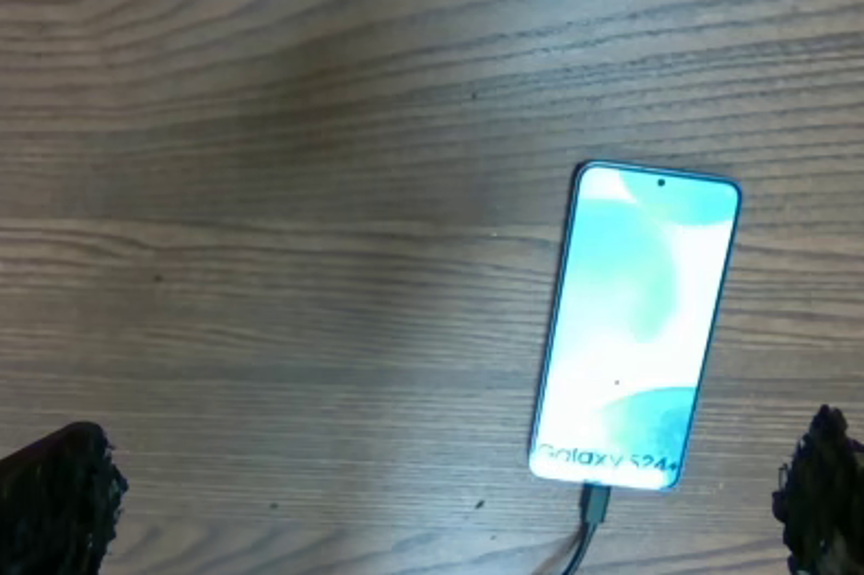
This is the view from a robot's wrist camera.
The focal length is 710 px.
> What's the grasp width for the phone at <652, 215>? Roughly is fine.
~0.07 m
